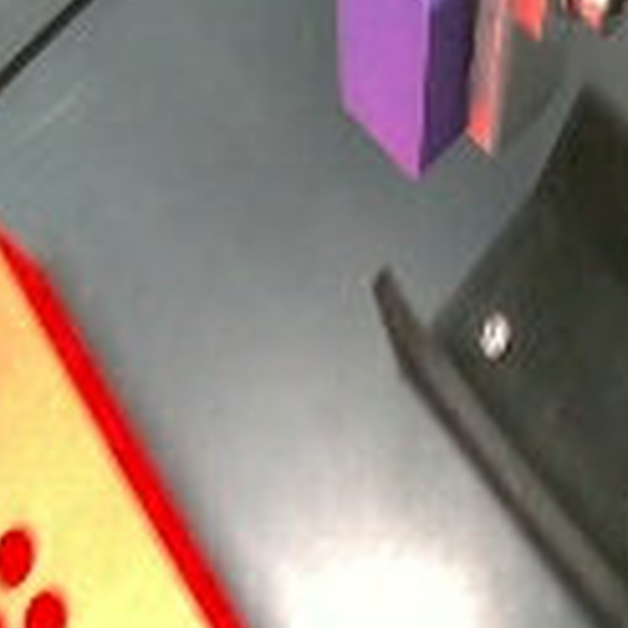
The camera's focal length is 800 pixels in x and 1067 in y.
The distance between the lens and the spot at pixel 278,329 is 33 centimeters.
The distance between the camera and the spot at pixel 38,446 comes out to 28 centimeters.
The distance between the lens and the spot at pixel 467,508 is 30 centimeters.
